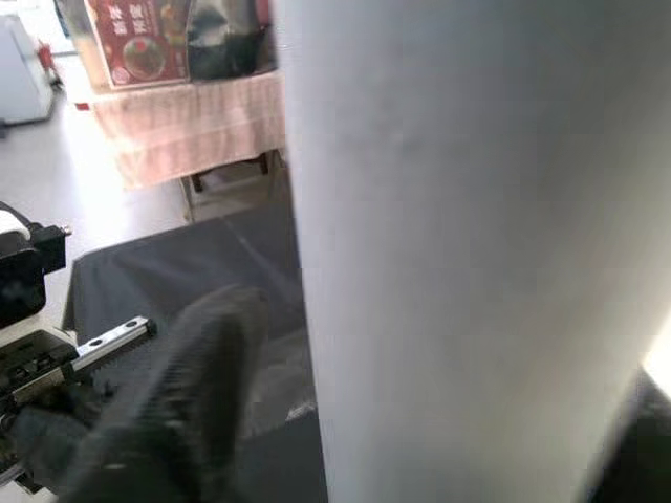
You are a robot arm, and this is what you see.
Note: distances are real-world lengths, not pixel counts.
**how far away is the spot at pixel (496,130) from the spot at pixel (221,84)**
104.7 centimeters

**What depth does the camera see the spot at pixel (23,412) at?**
17.4 centimeters

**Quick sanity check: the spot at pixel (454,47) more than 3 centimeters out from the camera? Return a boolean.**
True

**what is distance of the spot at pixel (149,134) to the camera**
94.9 centimeters

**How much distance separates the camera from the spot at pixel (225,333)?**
7.6 centimeters

